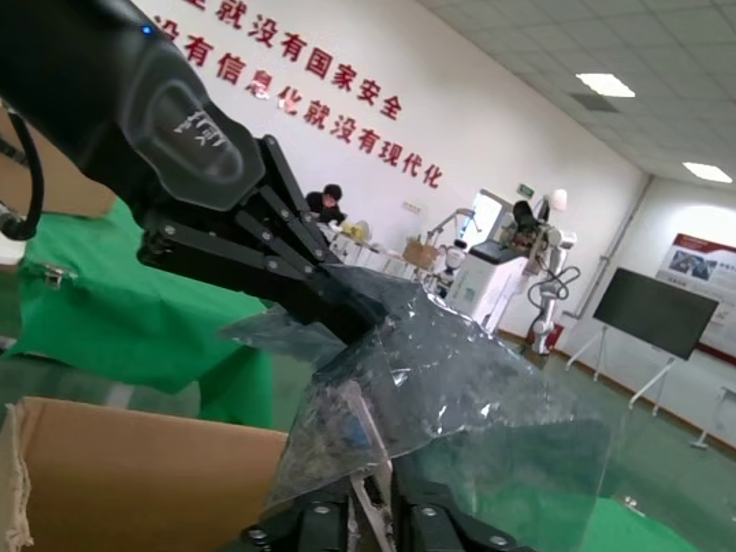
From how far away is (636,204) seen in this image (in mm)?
9517

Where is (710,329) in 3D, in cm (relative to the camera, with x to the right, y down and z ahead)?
(509.0, 80.4, 813.7)

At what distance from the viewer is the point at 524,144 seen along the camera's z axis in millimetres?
8458

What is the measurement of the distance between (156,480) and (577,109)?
8.951 m

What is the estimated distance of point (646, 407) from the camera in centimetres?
790.3

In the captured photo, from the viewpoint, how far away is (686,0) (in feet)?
15.862

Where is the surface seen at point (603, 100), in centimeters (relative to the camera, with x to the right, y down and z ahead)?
(325.3, -243.0, 750.6)

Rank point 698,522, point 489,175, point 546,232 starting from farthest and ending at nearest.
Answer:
point 489,175 > point 698,522 > point 546,232

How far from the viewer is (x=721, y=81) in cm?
583.2

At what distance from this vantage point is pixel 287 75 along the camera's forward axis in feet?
21.927

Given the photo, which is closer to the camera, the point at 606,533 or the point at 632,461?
the point at 606,533

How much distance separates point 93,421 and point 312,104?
6.959 m

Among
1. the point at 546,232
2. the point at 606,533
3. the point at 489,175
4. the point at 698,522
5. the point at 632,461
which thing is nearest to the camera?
the point at 606,533

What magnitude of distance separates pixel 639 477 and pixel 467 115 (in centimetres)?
529.6

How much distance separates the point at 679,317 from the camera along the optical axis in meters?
7.539

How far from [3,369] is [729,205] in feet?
31.354

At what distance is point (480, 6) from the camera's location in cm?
651.6

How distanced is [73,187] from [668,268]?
9266 mm

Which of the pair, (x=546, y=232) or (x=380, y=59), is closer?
(x=546, y=232)

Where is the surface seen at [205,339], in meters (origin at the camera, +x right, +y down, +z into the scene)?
(-0.380, 0.149, 1.239)

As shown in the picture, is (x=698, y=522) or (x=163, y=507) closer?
(x=163, y=507)

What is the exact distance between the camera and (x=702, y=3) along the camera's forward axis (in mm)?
4780

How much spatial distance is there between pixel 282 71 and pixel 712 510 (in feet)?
20.857
